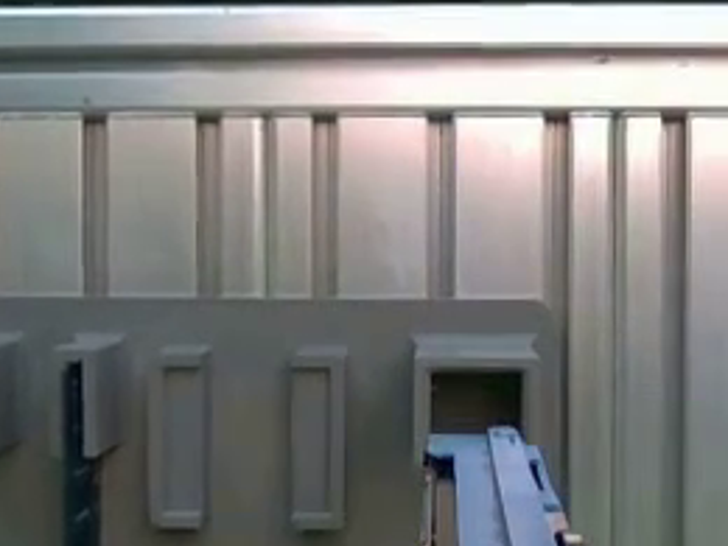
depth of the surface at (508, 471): 219 millimeters
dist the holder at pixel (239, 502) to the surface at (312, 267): 82 millimeters
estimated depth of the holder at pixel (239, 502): 377 millimeters
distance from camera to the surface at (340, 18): 375 millimeters
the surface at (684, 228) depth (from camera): 370 millimeters
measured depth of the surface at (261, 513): 377 millimeters
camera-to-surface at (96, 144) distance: 387 millimeters
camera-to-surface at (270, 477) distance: 375 millimeters
